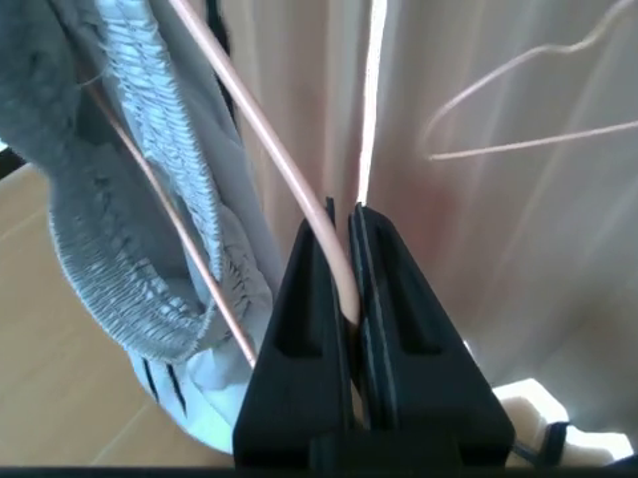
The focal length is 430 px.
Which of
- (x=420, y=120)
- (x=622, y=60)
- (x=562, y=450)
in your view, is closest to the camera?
(x=622, y=60)

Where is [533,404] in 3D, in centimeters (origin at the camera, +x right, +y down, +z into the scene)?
(49.8, 38.4, 100.2)

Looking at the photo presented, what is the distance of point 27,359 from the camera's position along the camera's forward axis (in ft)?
3.72

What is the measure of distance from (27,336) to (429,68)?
4.018ft

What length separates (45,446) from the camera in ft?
3.31

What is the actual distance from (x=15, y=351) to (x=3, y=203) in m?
0.58

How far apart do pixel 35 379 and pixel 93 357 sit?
0.15 metres

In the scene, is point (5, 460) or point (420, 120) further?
point (5, 460)

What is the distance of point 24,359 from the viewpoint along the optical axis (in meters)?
1.13

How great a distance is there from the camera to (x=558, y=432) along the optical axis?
3.139ft

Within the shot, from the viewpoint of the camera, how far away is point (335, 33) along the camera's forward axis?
631 mm

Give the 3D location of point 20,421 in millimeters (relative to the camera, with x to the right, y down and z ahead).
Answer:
(-737, 451, 1043)

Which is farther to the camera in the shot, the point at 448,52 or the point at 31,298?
the point at 31,298

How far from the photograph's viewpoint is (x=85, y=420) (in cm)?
103.8

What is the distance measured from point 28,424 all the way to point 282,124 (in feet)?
3.14

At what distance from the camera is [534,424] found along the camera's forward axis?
0.98 meters

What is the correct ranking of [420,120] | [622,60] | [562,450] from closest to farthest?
[622,60]
[420,120]
[562,450]

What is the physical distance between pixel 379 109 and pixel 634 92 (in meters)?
0.33

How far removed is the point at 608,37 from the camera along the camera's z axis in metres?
0.47

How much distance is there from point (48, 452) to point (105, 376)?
20.0 cm

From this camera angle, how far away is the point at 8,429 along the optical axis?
1.03m

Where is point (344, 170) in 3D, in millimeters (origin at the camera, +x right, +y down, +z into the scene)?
(50, -132, 840)

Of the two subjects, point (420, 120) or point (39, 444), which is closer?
point (420, 120)
